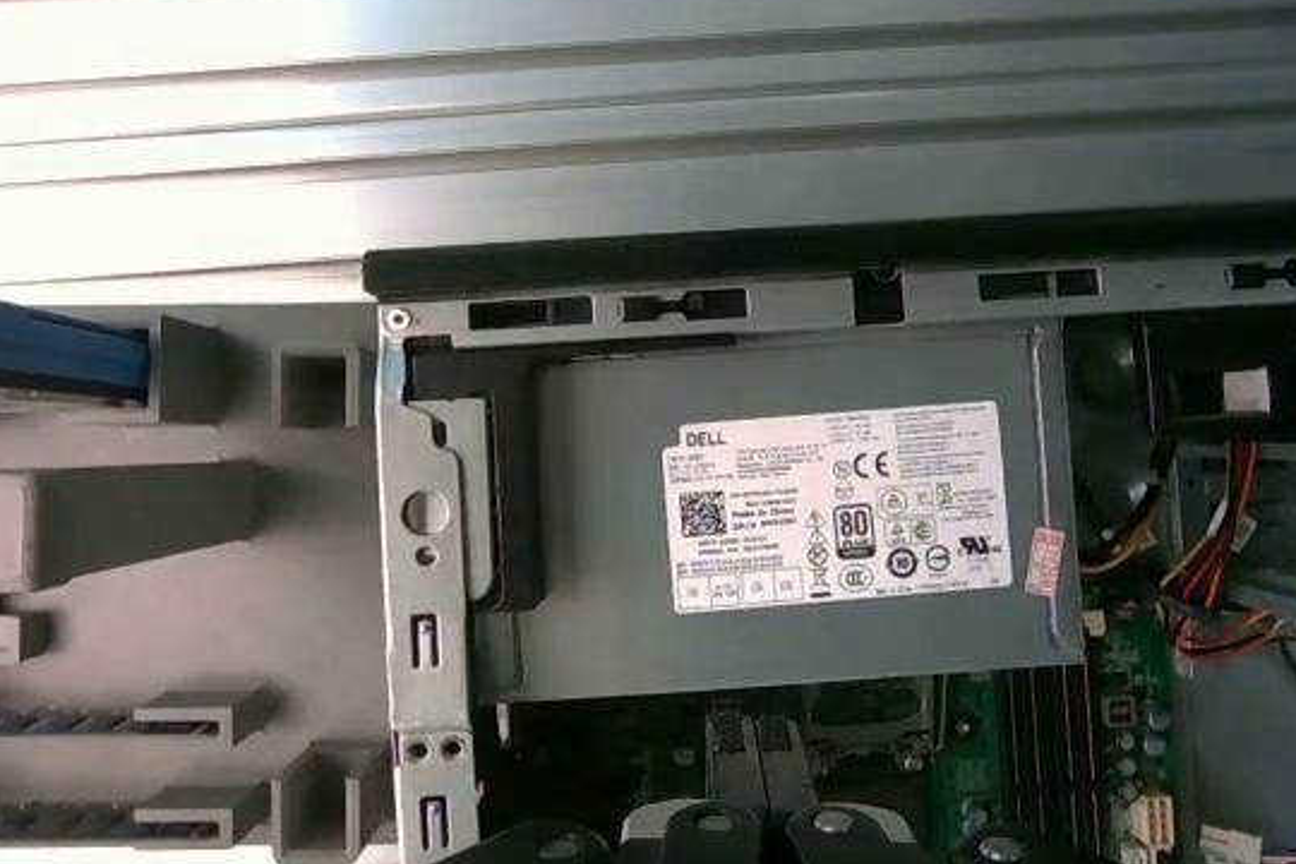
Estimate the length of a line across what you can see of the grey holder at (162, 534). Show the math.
Real span: about 2.9 cm
Edge pixels: (94, 469), (100, 572)
Span in the image = sqrt((100 - 94)^2 + (572 - 469)^2) = 103 px
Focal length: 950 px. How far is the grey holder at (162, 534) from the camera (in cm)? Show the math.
Depth = focal length * real span / span in the image = 950 * 2.9 / 103 = 26.7 cm
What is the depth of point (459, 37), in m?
0.379
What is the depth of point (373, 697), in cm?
36.4
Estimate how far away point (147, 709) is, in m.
0.339
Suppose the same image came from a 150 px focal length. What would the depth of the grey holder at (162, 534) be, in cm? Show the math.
Depth = focal length * real span / span in the image = 150 * 2.9 / 103 = 4.2 cm
